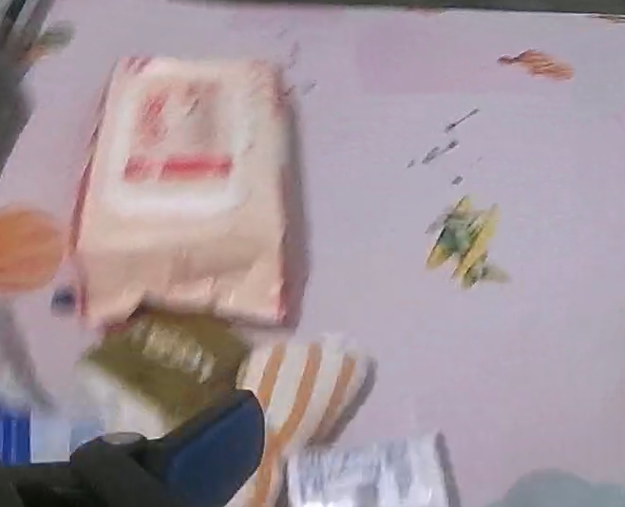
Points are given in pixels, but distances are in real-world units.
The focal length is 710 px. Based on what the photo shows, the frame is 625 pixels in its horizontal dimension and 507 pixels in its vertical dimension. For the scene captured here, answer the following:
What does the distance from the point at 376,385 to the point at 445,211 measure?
12.7 cm

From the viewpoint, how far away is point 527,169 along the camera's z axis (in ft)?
1.457

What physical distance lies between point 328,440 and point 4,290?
0.632 feet

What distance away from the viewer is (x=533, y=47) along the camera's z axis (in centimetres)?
53.7

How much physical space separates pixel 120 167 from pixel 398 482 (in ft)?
0.702

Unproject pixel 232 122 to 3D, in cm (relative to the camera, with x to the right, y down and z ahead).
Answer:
(-4.6, -7.2, 39.0)

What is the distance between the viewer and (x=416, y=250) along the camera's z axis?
1.315 feet

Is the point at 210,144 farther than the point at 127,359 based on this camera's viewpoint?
Yes

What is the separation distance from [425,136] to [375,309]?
0.145 meters

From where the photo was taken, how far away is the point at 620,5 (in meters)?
1.463

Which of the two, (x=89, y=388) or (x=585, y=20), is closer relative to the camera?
(x=89, y=388)

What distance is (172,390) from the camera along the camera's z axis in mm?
303

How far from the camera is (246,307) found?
34.8cm

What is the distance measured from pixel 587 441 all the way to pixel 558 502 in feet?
0.328

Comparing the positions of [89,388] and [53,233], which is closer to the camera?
[89,388]

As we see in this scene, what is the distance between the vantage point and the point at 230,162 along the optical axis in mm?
371

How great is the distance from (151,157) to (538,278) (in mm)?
225

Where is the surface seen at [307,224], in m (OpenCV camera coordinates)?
(-0.003, -0.017, 0.414)

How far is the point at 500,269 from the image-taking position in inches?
15.44

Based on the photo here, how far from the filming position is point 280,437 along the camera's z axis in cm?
28.9

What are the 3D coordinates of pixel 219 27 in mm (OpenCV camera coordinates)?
(-78, -176, 539)

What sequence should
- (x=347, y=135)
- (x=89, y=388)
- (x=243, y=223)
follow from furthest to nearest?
(x=347, y=135) → (x=243, y=223) → (x=89, y=388)

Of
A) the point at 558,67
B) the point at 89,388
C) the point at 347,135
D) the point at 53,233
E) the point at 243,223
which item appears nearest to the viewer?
the point at 89,388
